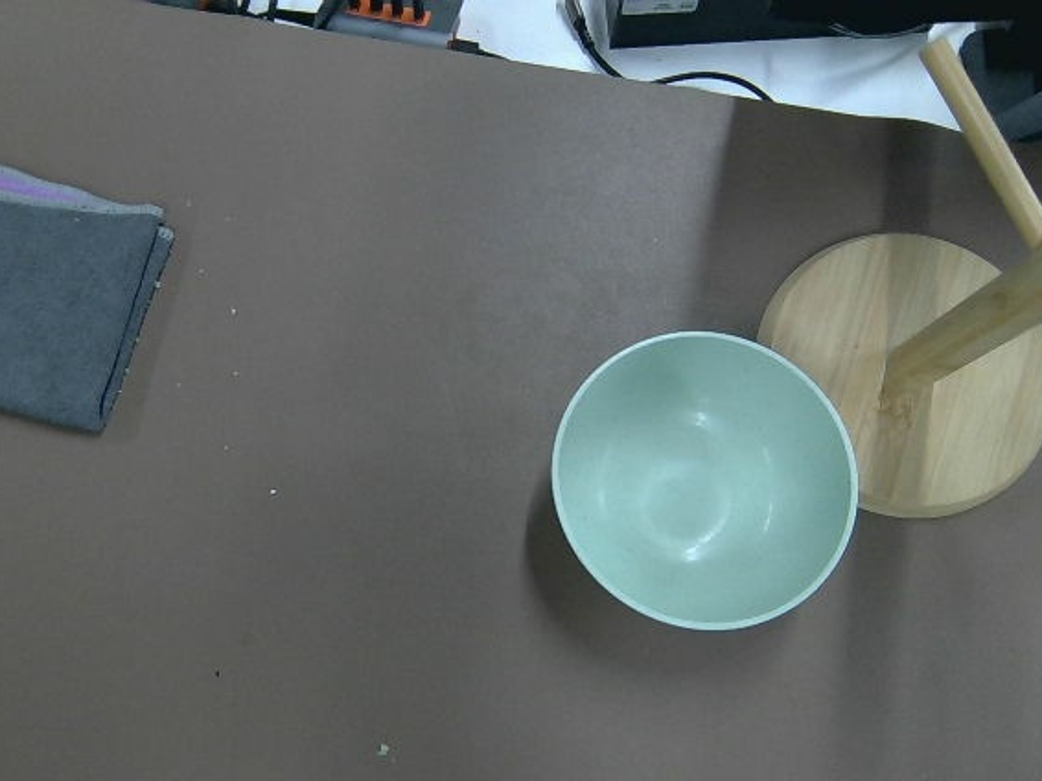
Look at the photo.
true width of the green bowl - 13 centimetres
